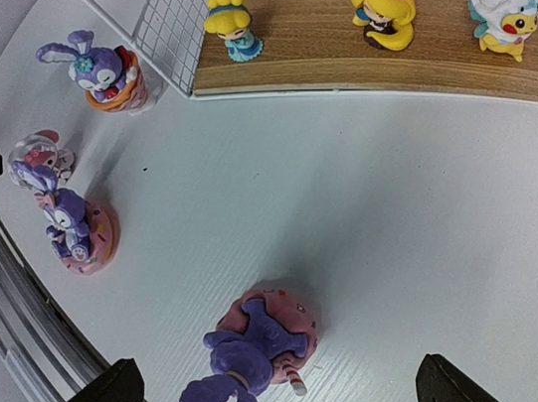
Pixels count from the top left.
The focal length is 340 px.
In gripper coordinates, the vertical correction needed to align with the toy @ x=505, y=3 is 13 centimetres up.
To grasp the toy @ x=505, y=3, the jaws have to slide right.
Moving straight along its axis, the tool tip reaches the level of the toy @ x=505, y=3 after 11 centimetres.
